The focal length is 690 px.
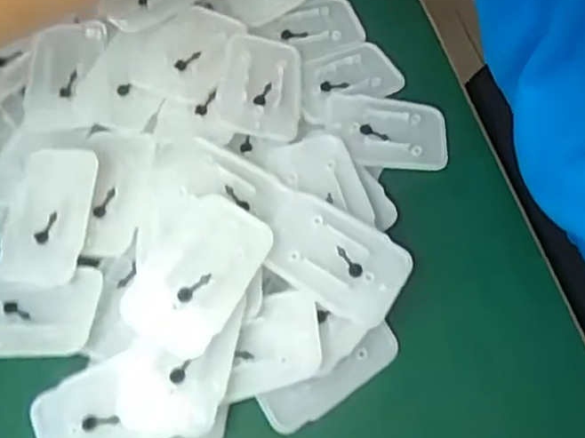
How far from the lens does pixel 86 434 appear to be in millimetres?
337

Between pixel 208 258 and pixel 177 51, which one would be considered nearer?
pixel 208 258

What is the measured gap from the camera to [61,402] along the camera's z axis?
0.343 m

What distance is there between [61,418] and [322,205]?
0.150 m

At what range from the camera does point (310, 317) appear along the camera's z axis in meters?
0.336

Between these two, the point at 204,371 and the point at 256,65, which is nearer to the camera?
the point at 204,371

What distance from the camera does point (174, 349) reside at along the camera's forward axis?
1.078 ft

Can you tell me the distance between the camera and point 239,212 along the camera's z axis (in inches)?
13.49

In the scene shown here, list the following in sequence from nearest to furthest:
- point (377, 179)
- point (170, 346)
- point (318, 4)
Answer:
point (170, 346)
point (377, 179)
point (318, 4)

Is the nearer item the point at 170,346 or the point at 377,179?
the point at 170,346

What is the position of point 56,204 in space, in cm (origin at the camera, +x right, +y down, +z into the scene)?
(-11.7, -0.9, 37.2)

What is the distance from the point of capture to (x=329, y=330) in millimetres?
331

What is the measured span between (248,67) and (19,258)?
15.0cm

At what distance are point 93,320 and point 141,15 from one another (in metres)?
0.171

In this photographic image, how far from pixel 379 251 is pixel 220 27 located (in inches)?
6.35

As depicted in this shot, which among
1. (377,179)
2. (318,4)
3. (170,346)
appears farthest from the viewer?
(318,4)

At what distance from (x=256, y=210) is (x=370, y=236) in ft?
0.187

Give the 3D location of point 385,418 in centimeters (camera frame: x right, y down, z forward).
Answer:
(4.4, 9.1, 33.3)

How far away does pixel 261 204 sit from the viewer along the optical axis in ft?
1.143

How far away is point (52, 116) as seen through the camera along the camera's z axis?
39.5cm

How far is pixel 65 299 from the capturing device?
1.187 ft

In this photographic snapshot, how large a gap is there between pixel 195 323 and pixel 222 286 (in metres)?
0.020

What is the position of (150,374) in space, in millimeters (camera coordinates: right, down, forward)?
(-61, 67, 332)
